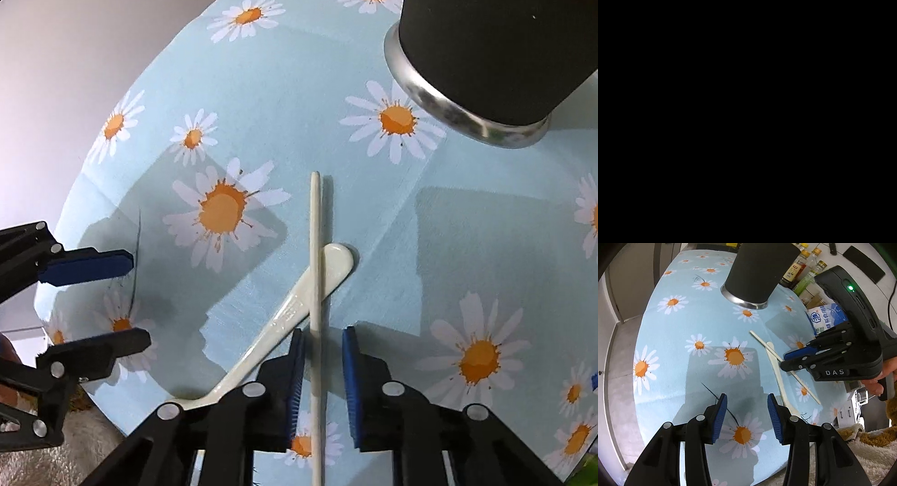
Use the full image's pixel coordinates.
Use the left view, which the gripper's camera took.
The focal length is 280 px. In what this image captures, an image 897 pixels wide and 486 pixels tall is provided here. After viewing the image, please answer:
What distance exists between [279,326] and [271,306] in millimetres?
11

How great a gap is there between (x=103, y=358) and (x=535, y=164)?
9.73 inches

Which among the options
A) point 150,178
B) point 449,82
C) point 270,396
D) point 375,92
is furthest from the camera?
point 150,178

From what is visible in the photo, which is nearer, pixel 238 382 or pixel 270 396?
pixel 270 396

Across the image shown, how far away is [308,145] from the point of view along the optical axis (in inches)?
5.49

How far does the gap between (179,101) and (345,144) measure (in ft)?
0.39

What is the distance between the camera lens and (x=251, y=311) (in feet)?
0.44

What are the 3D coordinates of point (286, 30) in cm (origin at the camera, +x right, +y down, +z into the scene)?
(-1.2, -14.9, 15.4)

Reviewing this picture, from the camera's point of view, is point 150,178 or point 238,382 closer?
point 238,382

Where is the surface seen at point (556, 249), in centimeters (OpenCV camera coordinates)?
(14.4, 0.0, 10.7)

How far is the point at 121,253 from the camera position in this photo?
0.437 feet

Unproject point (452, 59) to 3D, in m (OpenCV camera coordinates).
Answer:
(0.069, -0.088, 0.095)

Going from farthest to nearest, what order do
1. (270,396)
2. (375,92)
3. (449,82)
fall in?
(375,92) > (449,82) > (270,396)

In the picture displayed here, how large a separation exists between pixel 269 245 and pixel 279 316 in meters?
0.04

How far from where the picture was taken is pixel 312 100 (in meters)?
0.14

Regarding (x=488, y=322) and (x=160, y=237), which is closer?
(x=488, y=322)

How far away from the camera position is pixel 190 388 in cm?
13.6

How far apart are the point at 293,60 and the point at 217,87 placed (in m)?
0.05

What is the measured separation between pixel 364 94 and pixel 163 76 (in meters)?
0.15

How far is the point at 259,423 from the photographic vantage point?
0.07 m

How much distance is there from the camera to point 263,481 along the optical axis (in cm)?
12.2

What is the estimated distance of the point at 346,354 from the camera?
0.10m

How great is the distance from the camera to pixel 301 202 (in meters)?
0.14
